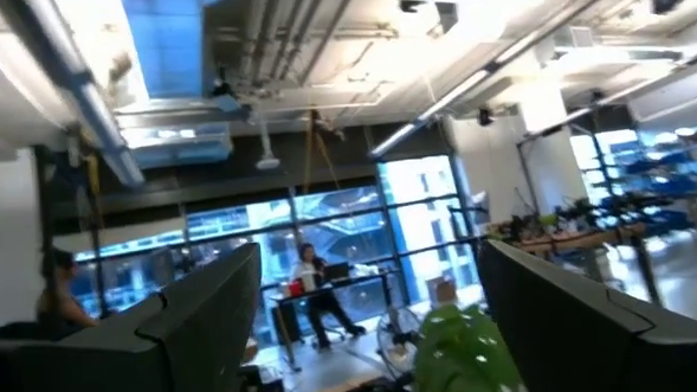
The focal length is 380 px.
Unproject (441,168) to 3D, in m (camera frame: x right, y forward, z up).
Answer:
(1.207, 5.003, 0.352)

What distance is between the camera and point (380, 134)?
503.2 cm

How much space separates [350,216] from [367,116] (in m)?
1.213

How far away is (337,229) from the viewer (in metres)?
4.661

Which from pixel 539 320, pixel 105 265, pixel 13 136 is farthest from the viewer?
pixel 105 265

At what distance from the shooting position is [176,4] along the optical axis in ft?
8.440

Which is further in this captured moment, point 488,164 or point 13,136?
point 488,164

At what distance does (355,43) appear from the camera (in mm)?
3383

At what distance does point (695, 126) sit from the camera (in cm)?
399.4

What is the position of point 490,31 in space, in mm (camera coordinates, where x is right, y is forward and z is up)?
(1305, 3543, 1511)

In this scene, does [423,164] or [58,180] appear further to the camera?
[423,164]

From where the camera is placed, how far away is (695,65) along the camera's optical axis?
13.066ft

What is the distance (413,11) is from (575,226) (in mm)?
2415

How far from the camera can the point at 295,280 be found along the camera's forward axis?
4.188 metres

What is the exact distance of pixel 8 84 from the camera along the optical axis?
271.1 cm

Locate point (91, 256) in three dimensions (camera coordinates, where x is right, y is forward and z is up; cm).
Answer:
(-244.4, 361.0, -57.5)

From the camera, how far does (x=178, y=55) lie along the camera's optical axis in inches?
118.37

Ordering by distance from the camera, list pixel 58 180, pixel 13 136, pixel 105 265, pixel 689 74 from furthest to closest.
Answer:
pixel 689 74
pixel 105 265
pixel 58 180
pixel 13 136

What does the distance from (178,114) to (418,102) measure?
2.638 m

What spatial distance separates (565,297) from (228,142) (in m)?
4.328

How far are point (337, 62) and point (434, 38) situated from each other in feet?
2.987

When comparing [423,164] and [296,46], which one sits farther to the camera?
[423,164]

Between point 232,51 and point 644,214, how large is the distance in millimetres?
3934
